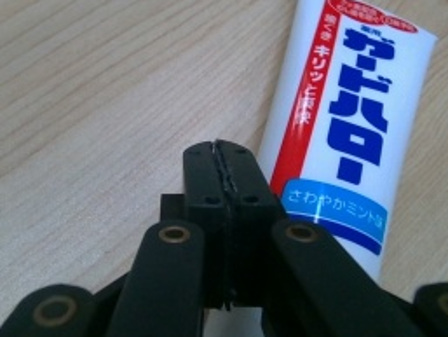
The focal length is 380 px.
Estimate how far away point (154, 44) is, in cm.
14.9
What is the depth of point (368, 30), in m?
0.138
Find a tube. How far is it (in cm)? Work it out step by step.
Position in the image: (346, 126)
Endpoints: (273, 112), (407, 144)
Size in pixels = √((407 − 273)² + (144 − 112)²) = 138 px
Physical size ≈ 4.6 cm
Distance from the camera = focal length × physical size / size in pixels = 380 × 4.6 / 138 = 12.7 cm
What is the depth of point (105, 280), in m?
0.119
